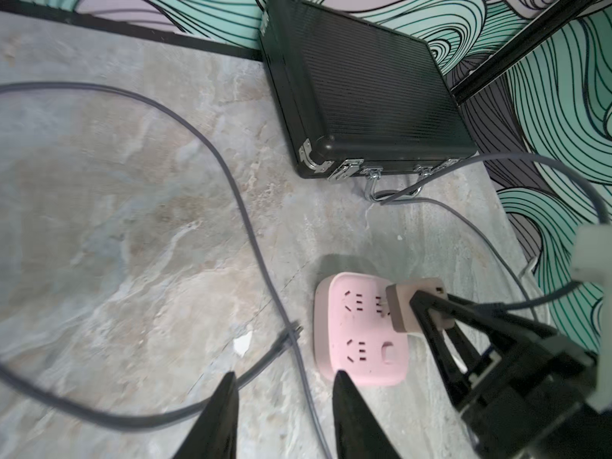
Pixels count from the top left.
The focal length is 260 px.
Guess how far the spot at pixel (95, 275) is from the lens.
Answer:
18.4 cm
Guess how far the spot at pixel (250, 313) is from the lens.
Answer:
23.4 cm
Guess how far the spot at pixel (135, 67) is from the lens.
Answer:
25.3 cm
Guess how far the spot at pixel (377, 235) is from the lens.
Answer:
34.5 cm
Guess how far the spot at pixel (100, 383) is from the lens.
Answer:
16.7 cm
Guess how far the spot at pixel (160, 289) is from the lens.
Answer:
20.3 cm
